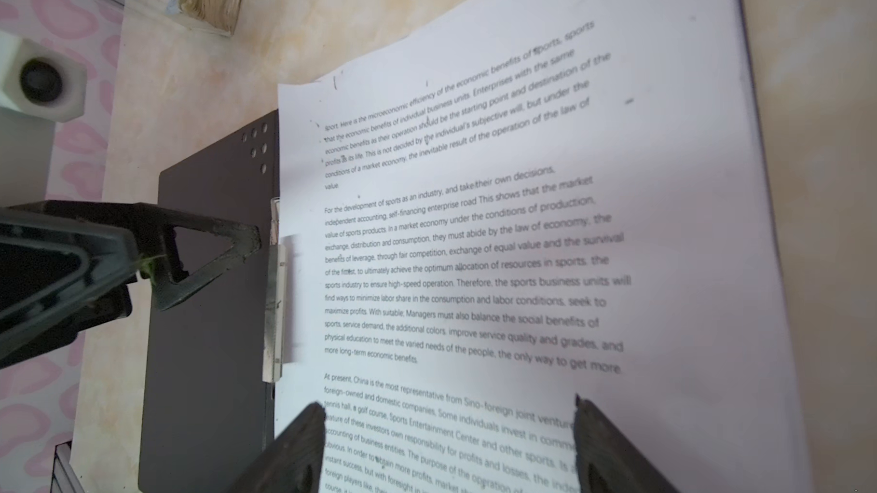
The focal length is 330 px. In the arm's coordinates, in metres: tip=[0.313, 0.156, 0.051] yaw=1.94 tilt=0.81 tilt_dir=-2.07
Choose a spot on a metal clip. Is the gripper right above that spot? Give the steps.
Metal clip: at (276, 310)
Spot straight below the gripper: (502, 383)
Error right in the picture ≈ -0.156 m
Error up in the picture ≈ 0.018 m
Picture right, in the arm's axes = (cos(yaw), sin(yaw)) = (cos(1.94), sin(1.94)) = (-0.361, 0.933)
Picture up, in the arm's axes = (-sin(yaw), cos(yaw)) = (-0.933, -0.361)
Move = error right × picture right + error up × picture up = -0.156 × (-0.361, 0.933) + 0.018 × (-0.933, -0.361) = (0.040, -0.152) m
Goal = tip + move = (0.313, 0.156) + (0.040, -0.152) = (0.353, 0.004) m
Distance to move = √(0.040² + (-0.152)²) = 0.157 m
Lined up (within 0.02 m)? 0.157 ≥ 0.02, so no
